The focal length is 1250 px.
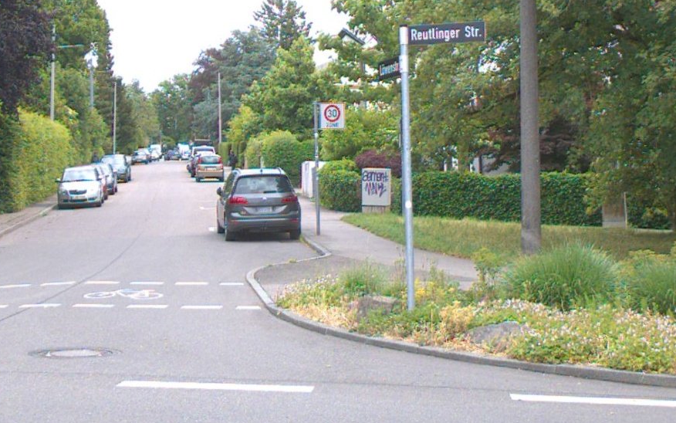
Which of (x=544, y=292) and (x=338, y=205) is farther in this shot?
(x=338, y=205)

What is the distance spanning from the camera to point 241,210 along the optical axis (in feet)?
92.4

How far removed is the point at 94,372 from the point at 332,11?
40651mm

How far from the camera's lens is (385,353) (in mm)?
11814

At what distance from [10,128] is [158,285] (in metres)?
26.7

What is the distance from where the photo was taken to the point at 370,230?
99.9 ft

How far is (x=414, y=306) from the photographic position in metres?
12.8

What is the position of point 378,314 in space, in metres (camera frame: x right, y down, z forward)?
(0.41, 1.01, 12.90)

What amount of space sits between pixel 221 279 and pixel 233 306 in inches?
160

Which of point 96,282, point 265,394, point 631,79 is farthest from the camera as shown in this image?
point 631,79

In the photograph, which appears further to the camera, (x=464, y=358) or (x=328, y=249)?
(x=328, y=249)

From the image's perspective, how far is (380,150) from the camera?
4730 centimetres

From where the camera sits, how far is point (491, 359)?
1118 cm

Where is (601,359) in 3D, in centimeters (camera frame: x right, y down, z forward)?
(226, 120, 1077)

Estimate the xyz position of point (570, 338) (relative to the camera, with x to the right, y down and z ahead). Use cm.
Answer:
(204, 106, 1099)

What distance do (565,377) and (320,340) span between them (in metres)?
3.06

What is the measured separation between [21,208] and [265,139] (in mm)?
29947

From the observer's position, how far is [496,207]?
1489 inches

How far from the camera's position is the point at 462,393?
376 inches

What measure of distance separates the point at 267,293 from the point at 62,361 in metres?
6.48

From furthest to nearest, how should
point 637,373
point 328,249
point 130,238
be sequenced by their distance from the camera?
point 130,238, point 328,249, point 637,373

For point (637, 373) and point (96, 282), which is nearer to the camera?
point (637, 373)

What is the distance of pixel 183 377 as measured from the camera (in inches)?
394
